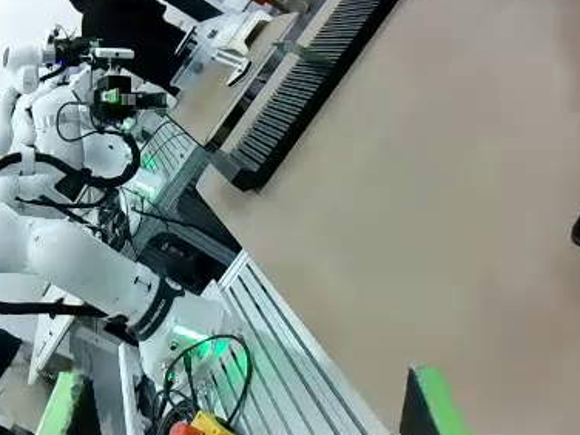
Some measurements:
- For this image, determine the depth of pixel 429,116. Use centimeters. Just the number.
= 61.6
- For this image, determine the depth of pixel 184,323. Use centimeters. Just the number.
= 99.2
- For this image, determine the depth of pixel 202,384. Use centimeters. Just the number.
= 97.6
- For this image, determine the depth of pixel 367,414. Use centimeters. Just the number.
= 65.9
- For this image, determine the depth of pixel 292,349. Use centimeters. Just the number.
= 85.7
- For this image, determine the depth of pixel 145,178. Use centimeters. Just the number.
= 214.0
